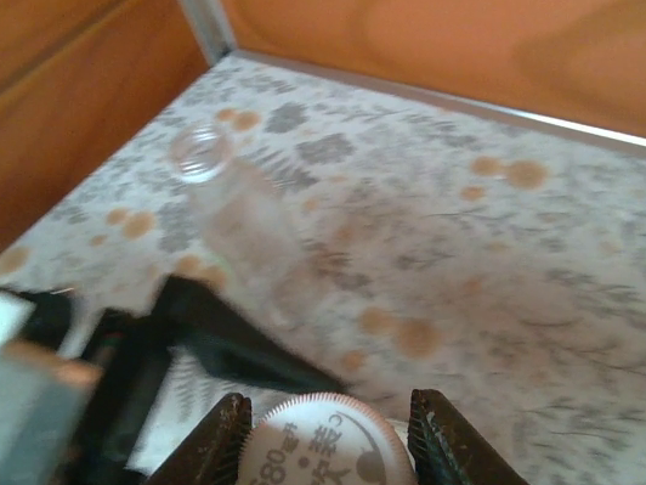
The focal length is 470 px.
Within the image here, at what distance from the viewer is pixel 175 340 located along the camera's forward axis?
0.582 feet

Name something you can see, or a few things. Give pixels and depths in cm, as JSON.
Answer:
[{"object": "white cap", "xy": [327, 478], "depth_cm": 7.6}]

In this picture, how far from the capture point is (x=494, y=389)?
350mm

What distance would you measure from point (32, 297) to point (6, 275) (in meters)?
0.542

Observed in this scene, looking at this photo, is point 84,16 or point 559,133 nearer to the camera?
point 559,133

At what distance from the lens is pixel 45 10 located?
601 mm

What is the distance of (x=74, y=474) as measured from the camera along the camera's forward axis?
0.148m

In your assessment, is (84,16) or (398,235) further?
(84,16)

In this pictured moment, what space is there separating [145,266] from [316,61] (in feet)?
1.292

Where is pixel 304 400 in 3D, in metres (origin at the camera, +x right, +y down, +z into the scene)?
(-0.003, 0.028, 0.084)

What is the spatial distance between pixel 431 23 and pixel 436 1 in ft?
0.088

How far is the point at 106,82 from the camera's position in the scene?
2.269ft

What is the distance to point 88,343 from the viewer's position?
17.4cm

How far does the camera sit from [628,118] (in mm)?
477

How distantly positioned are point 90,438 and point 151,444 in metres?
0.265

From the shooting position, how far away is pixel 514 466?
31.6cm

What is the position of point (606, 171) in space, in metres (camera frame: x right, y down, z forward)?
(0.266, -0.066, 0.445)

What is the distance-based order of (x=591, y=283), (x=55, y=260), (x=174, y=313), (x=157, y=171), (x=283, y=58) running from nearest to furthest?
(x=174, y=313)
(x=591, y=283)
(x=55, y=260)
(x=157, y=171)
(x=283, y=58)
